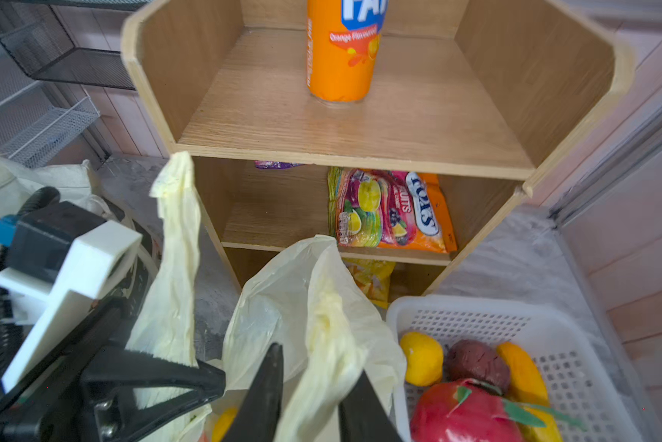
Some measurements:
In the gripper's forward direction, the gap from the tips to the multicoloured candy packet near (388, 210) measures 233 millimetres.
Compared with the jaws, the multicoloured candy packet near (388, 210) is off to the right.
